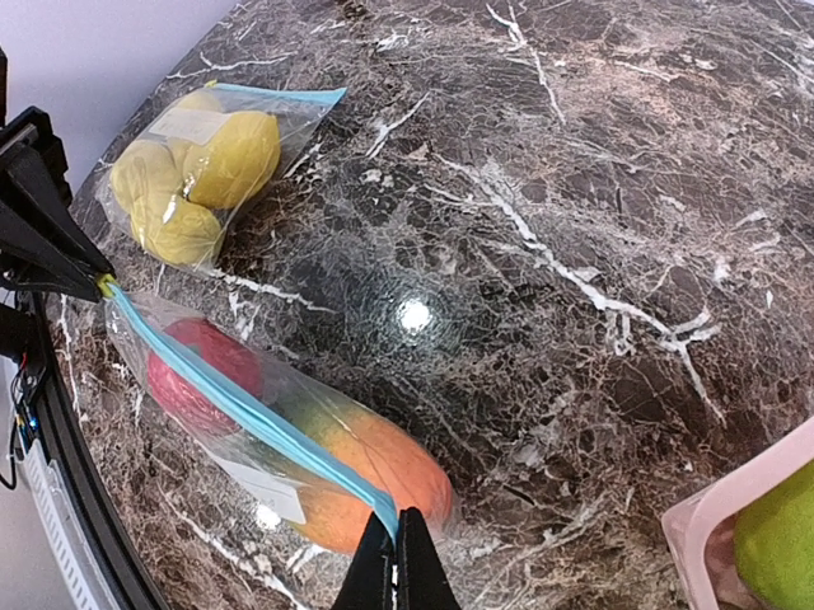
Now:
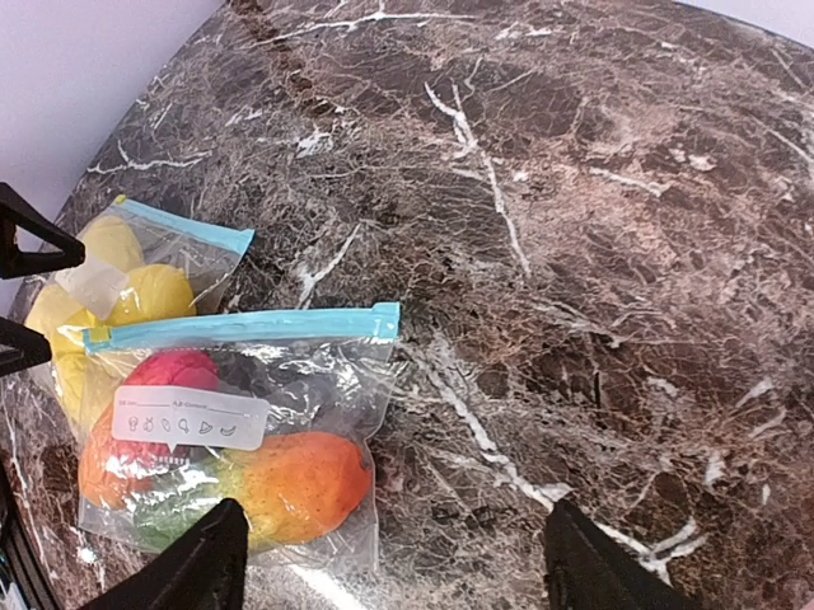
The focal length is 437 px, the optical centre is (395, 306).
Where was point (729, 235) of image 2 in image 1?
[726, 111]
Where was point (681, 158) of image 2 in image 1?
[688, 60]
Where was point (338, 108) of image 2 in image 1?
[414, 19]
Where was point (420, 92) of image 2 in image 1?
[482, 9]
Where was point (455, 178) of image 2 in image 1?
[509, 63]
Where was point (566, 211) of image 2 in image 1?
[595, 86]
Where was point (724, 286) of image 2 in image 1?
[721, 142]
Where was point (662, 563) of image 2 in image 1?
[682, 344]
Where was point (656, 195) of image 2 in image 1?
[667, 80]
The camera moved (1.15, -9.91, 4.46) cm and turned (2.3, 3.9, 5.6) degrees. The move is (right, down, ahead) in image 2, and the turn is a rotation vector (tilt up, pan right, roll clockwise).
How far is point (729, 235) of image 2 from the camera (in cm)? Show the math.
Same point in image 1: (726, 111)
Lens distortion: too large to triangulate
Depth ~ 17.8 cm
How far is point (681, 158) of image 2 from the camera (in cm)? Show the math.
Same point in image 1: (688, 60)
Lens distortion: too large to triangulate
Depth ~ 20.2 cm
